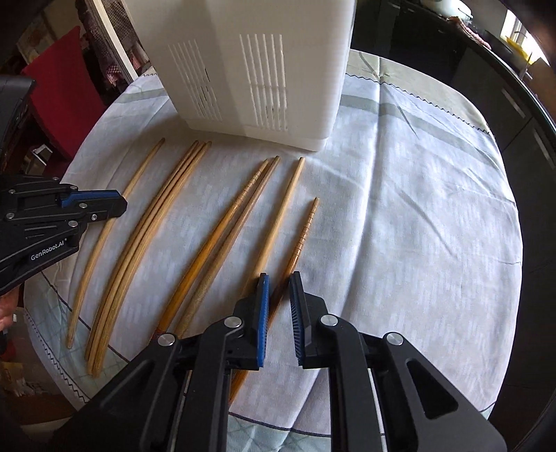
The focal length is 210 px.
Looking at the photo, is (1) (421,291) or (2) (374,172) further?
(2) (374,172)

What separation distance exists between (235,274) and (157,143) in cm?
15.2

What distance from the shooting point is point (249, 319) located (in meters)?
0.08

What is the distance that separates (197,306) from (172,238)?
2.05 inches

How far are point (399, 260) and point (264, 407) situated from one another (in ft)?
0.43

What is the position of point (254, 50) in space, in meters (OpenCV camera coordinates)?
(-0.011, -0.095, 0.084)

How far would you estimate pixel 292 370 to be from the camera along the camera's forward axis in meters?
0.11

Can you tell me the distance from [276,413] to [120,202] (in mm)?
195

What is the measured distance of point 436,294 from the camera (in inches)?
4.54

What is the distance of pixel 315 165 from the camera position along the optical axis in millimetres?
154

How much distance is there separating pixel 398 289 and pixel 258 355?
10.2 centimetres

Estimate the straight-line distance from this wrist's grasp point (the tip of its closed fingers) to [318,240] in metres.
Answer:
0.04

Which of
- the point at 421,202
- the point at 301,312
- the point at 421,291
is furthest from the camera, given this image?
the point at 421,202

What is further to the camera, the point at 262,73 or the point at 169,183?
the point at 169,183

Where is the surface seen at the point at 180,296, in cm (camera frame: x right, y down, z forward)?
(-6.3, 4.4, 12.7)

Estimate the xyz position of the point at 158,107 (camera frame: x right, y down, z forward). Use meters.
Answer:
(-0.142, -0.148, 0.201)

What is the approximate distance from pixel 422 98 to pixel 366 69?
0.08 m

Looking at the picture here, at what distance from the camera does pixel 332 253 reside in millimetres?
131

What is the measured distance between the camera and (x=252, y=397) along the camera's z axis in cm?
10.4

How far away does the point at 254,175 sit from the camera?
0.15m

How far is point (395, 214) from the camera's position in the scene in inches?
5.40

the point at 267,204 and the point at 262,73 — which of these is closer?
the point at 262,73

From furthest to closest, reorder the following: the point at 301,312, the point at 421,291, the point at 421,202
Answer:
1. the point at 421,202
2. the point at 421,291
3. the point at 301,312

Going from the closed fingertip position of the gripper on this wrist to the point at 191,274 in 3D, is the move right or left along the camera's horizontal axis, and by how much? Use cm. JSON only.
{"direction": "left", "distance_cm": 5.6}

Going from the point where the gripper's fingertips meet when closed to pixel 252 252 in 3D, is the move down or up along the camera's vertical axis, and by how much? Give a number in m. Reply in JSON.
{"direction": "up", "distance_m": 0.022}

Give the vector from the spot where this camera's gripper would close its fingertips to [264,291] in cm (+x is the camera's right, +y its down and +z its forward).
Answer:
(-0.7, -0.6, -2.6)

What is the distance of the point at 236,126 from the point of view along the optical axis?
0.513ft
